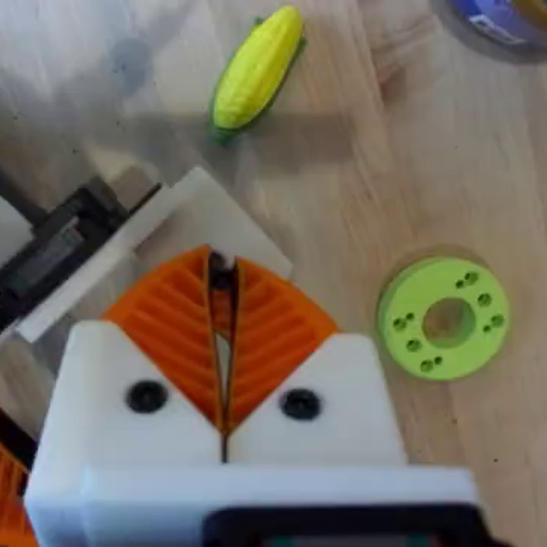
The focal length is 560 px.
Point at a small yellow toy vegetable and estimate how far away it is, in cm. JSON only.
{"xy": [259, 69], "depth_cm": 33.5}
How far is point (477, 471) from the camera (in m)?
0.438
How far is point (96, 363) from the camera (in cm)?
14.5
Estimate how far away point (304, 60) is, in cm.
36.5
